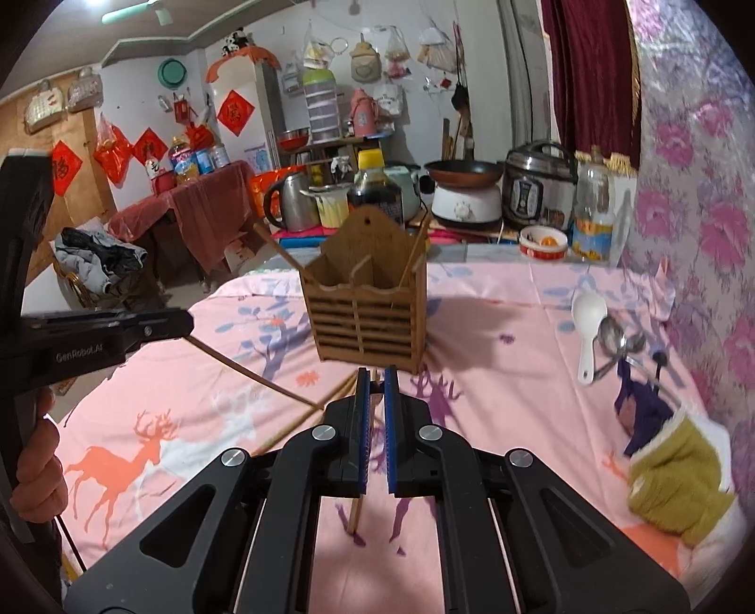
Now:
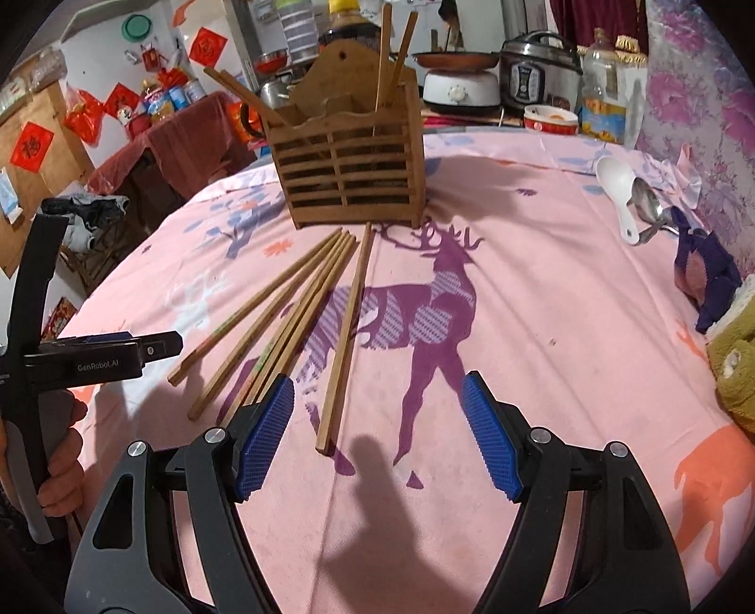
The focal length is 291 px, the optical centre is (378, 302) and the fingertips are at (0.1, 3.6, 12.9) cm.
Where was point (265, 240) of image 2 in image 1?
[295, 367]
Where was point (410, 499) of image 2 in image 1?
[398, 561]
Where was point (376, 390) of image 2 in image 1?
[380, 500]
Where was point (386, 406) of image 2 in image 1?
[386, 510]
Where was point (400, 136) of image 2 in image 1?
[409, 312]
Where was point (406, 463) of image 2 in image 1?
[396, 541]
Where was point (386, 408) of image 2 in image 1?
[386, 511]
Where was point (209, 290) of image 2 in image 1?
[251, 406]
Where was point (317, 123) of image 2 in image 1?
[345, 291]
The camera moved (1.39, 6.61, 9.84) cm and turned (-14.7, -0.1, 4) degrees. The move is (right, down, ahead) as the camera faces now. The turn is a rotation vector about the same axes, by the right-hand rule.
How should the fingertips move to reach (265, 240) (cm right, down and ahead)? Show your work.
In image 1: (295, 367)
Lens distortion: too large to triangulate
Depth ≈ 30.1 cm
Right of the camera ≈ -12.5 cm
Down from the camera ≈ -6.8 cm
From the fingertips = (right, down, depth) - fingertips = (-12.5, -6.8, 30.1) - (0.1, 3.6, 12.9) = (-12.6, -10.4, 17.2) cm
Is that point where the fingertips would close? no
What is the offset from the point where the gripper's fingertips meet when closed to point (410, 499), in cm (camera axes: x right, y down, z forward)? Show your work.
In image 1: (398, 561)
Lens distortion: too large to triangulate
Depth ≈ 10.9 cm
Right of the camera ≈ 1.5 cm
Down from the camera ≈ 8.9 cm
From the fingertips = (right, down, depth) - fingertips = (1.5, 8.9, 10.9) - (0.1, 3.6, 12.9) = (1.4, 5.3, -2.0) cm
Is that point where the fingertips would close? no
